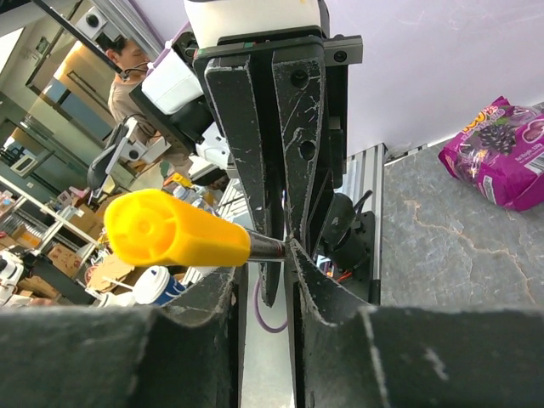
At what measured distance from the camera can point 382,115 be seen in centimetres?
71.0

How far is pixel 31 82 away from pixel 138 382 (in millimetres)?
5368

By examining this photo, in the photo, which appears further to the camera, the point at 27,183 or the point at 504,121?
the point at 27,183

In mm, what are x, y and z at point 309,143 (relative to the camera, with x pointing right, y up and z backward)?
(19, 29, -159)

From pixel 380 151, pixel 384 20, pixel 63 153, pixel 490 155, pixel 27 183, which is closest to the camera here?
pixel 490 155

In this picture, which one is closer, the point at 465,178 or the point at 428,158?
the point at 465,178

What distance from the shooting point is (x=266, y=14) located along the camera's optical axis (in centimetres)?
14.7

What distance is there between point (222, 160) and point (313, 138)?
14.14 inches

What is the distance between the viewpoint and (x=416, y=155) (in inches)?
25.85

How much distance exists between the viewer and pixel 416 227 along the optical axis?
0.536 m

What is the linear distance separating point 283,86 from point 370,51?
56.2 cm

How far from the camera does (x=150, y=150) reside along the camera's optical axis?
32.02 inches

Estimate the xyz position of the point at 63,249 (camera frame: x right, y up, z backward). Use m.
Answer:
(-2.119, -0.460, -3.366)

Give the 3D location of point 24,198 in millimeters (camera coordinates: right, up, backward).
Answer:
(-2451, 60, -3269)

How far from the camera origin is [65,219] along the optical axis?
3558 millimetres

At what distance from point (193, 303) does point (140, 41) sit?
0.787 metres

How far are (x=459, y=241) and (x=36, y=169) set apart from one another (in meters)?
5.049

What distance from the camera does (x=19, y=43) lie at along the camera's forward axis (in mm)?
4001

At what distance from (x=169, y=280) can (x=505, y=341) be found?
72.9 centimetres

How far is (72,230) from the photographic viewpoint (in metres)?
3.494

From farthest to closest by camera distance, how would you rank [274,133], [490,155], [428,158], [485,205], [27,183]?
[27,183], [428,158], [485,205], [490,155], [274,133]

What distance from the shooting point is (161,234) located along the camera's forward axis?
0.062 m

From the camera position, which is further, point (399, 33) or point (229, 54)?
point (399, 33)
